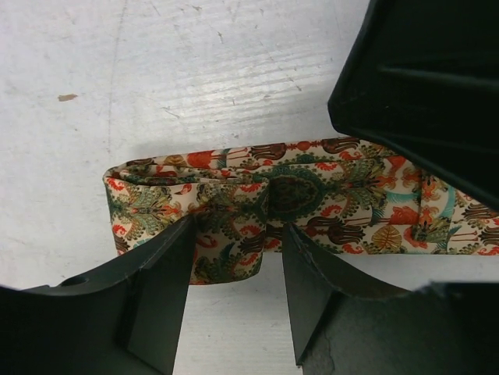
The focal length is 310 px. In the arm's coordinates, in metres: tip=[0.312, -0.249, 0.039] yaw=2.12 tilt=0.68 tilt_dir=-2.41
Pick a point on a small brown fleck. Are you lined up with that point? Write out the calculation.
Small brown fleck: at (63, 98)
Where the gripper would land if lowered vertically: (237, 226)
Error right in the picture ≈ -0.107 m
Error up in the picture ≈ 0.063 m
Picture right, in the arm's axes = (cos(yaw), sin(yaw)) = (cos(2.12), sin(2.12)) = (-0.522, 0.853)
Picture up, in the arm's axes = (-sin(yaw), cos(yaw)) = (-0.853, -0.522)
Move = error right × picture right + error up × picture up = -0.107 × (-0.522, 0.853) + 0.063 × (-0.853, -0.522) = (0.002, -0.124) m
Goal = tip + move = (0.312, -0.249) + (0.002, -0.124) = (0.314, -0.373) m
Length of the move = √(0.002² + (-0.124)²) = 0.124 m
Lined up (within 0.02 m)? 0.124 ≥ 0.02, so no
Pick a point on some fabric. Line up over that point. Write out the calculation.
Fabric: at (354, 194)
Where the gripper would land if lowered vertically: (237, 226)
Error right in the picture ≈ 0.056 m
Error up in the picture ≈ 0.015 m
Picture right, in the arm's axes = (cos(yaw), sin(yaw)) = (cos(2.12), sin(2.12)) = (-0.522, 0.853)
Picture up, in the arm's axes = (-sin(yaw), cos(yaw)) = (-0.853, -0.522)
Move = error right × picture right + error up × picture up = 0.056 × (-0.522, 0.853) + 0.015 × (-0.853, -0.522) = (-0.042, 0.040) m
Goal = tip + move = (0.312, -0.249) + (-0.042, 0.040) = (0.270, -0.209) m
Length of the move = √((-0.042)² + 0.040²) = 0.058 m
Lined up before moving (within 0.02 m)? 0.058 ≥ 0.02, so no
